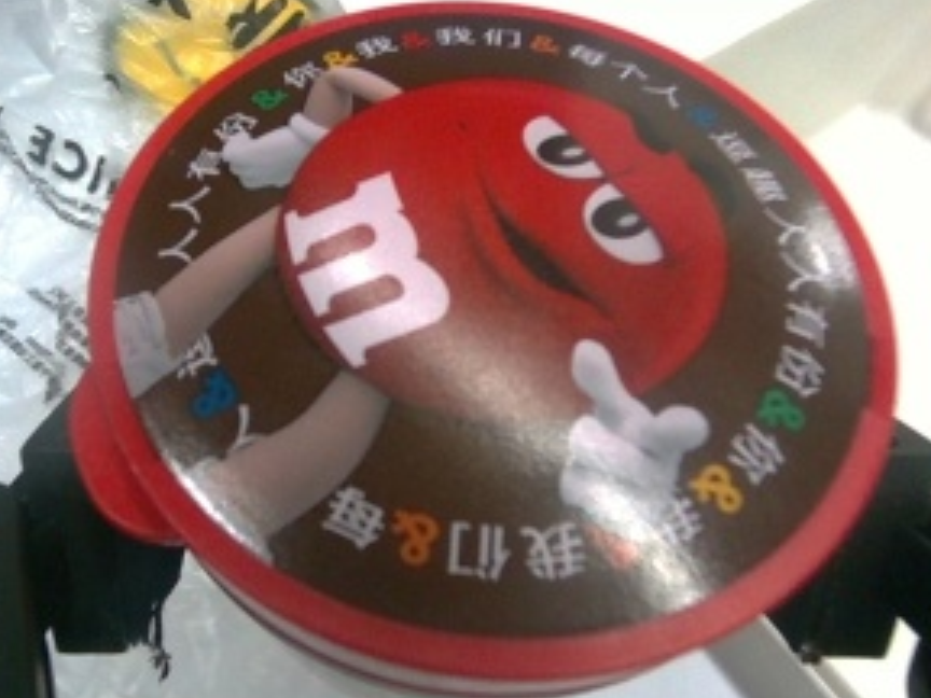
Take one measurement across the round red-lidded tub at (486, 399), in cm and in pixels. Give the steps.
True size ≈ 5.5 cm
Opposite edges: (93, 303), (889, 398)
Size in the image = √((889 − 93)² + (398 − 303)²) = 802 px
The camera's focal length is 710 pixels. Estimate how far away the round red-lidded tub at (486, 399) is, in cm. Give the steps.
Distance = focal length × true size / size in the image = 710 × 5.5 / 802 = 4.9 cm
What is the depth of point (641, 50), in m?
0.06
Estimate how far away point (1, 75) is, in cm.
26.3
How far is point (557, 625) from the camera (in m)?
0.04
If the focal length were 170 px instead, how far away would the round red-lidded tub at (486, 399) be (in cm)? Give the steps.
Distance = focal length × true size / size in the image = 170 × 5.5 / 802 = 1.2 cm
